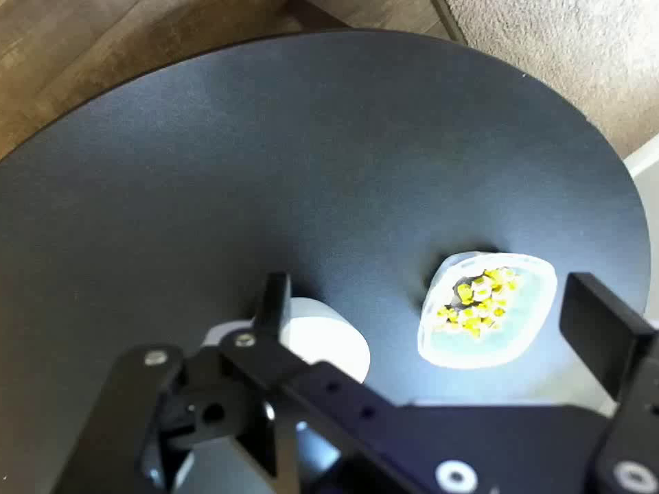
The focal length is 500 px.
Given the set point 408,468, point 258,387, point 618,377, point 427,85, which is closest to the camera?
point 408,468

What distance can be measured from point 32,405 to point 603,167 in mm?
757

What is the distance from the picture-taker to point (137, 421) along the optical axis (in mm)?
90

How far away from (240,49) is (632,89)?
4.949 ft

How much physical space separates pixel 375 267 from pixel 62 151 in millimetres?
358

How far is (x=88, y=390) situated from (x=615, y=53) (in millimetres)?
1577

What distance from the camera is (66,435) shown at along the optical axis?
0.641m

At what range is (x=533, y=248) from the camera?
2.195 feet

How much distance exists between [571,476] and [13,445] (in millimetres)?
732

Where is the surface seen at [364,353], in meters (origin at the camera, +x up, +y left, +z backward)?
(-0.126, -0.042, -0.593)

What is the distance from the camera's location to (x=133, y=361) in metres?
0.106

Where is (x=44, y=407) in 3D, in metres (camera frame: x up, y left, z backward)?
(-0.194, 0.343, -0.611)

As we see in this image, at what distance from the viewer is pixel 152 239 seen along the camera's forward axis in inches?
20.95

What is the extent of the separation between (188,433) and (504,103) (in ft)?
1.728

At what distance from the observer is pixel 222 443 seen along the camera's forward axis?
70.9 cm

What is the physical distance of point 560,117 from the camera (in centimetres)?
57.3

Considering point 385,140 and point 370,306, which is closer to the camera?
point 385,140

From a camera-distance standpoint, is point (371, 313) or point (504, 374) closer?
point (371, 313)

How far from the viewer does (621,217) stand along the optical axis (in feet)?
2.230

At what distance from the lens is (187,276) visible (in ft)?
1.855

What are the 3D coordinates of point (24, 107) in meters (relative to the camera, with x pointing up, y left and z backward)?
(0.301, 0.657, -1.094)

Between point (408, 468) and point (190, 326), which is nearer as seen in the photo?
point (408, 468)

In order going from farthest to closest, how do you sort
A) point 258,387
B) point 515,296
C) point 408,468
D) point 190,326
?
point 515,296 > point 190,326 > point 258,387 > point 408,468
